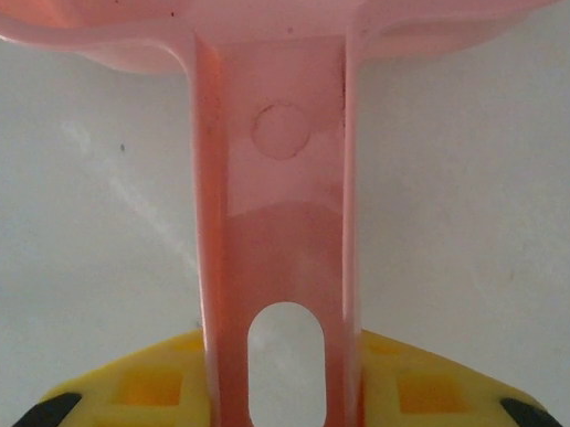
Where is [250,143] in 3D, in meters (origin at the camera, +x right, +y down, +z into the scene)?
(-0.006, -0.012, 0.072)

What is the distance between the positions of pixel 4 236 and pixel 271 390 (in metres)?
0.10

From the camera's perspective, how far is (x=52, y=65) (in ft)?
0.41

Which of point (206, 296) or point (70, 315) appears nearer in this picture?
point (206, 296)

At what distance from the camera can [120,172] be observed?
0.426ft

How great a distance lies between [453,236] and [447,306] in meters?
0.02

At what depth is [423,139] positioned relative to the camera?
11.9cm

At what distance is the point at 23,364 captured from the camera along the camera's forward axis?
150mm

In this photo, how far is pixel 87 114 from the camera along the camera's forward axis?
4.99 inches

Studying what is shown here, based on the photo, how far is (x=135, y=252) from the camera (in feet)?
0.45

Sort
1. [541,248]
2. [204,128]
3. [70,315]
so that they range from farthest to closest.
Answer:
[70,315], [541,248], [204,128]

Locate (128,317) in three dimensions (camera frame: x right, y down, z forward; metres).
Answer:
(-0.050, 0.033, 0.141)

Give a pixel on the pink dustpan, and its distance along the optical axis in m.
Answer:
(274, 149), 0.072 m

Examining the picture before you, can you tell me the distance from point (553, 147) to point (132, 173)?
4.72 inches

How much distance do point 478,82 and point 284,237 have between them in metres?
0.08

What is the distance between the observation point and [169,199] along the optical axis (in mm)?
130

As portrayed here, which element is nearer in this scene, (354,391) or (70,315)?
(354,391)

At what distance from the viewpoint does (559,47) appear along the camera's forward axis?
0.11 m
